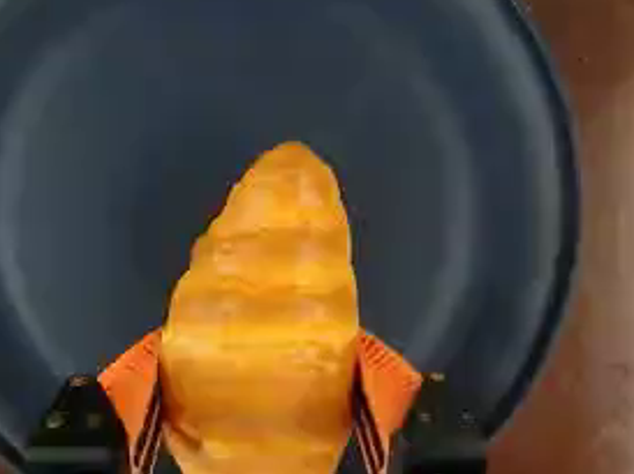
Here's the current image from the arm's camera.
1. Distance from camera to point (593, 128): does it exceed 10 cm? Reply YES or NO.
YES.
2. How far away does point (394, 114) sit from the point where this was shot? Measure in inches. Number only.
8
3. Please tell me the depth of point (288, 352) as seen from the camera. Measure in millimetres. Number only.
153
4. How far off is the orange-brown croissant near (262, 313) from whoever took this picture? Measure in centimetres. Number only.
15
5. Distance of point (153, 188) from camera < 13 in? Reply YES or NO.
YES.
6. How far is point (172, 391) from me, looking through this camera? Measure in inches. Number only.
6
